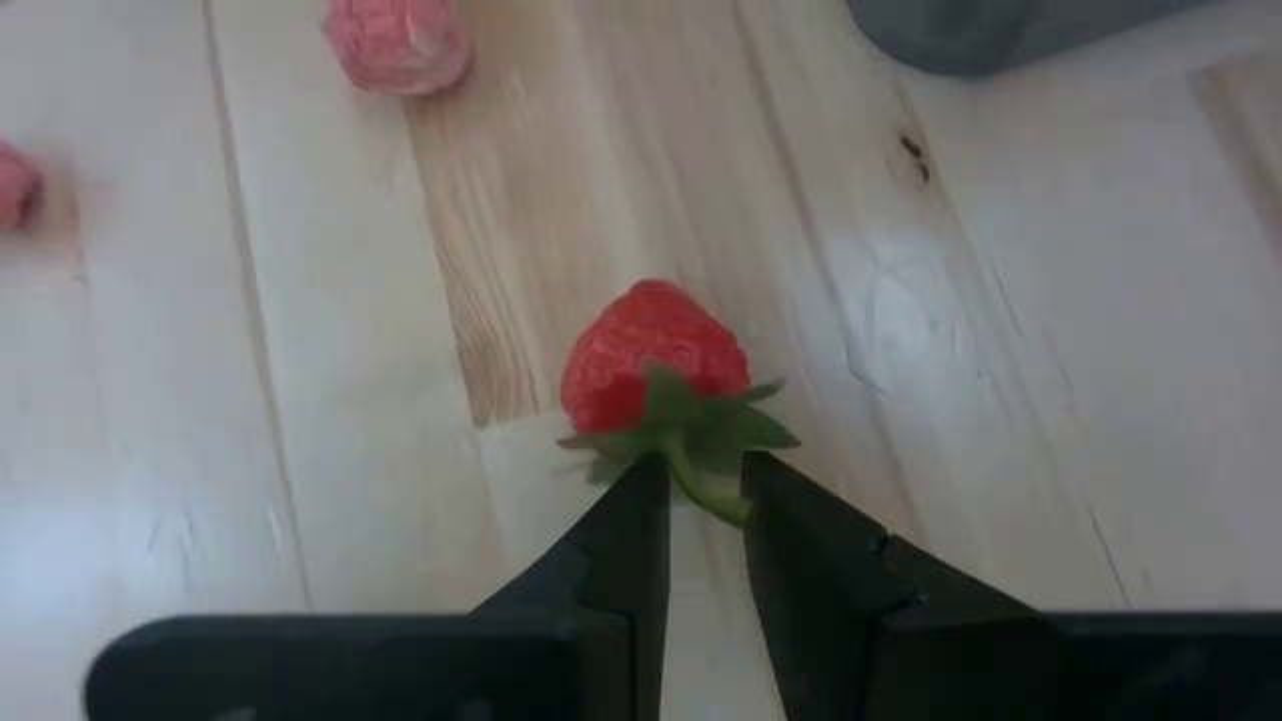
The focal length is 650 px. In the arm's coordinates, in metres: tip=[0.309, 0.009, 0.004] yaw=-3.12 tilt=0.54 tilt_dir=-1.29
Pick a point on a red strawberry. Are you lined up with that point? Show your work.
Red strawberry: at (646, 359)
Where the gripper would land: (708, 475)
Offset right in the image ≈ -0.010 m
Offset up in the image ≈ 0.019 m
Image right, in the arm's axes = (cos(yaw), sin(yaw)) = (cos(-3.12), sin(-3.12)) = (-1.000, -0.022)
Image up, in the arm's axes = (-sin(yaw), cos(yaw)) = (0.022, -1.000)
Move = offset right · image right + offset up · image up = -0.010 · (-1.000, -0.022) + 0.019 · (0.022, -1.000) = (0.010, -0.019) m
New position = tip + move = (0.309, 0.009) + (0.010, -0.019) = (0.319, -0.010) m
Distance to move = √(0.010² + (-0.019)²) = 0.021 m
Lined up (within 0.02 m)? 0.021 ≥ 0.02, so no
